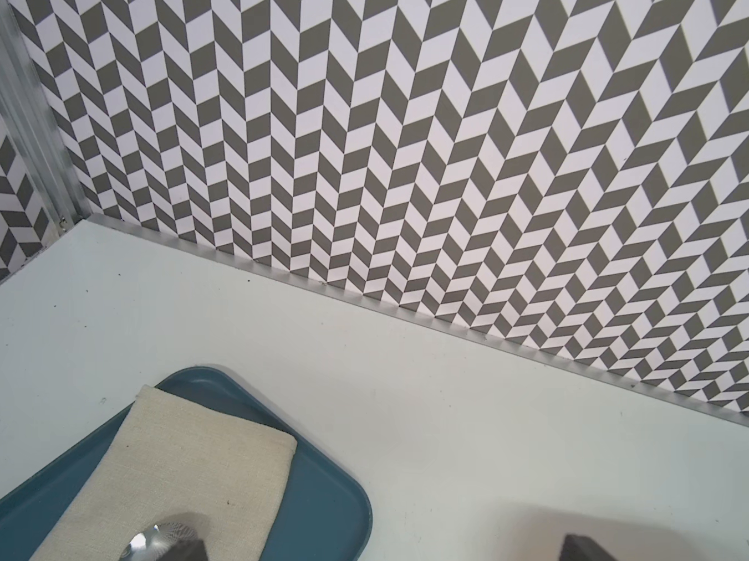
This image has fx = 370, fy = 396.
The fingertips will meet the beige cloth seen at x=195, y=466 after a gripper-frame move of 0.13 metres left, 0.14 metres down and 0.16 metres forward.
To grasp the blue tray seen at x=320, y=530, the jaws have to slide left.
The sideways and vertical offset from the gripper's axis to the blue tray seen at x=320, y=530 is 0.03 metres left and 0.19 metres down.
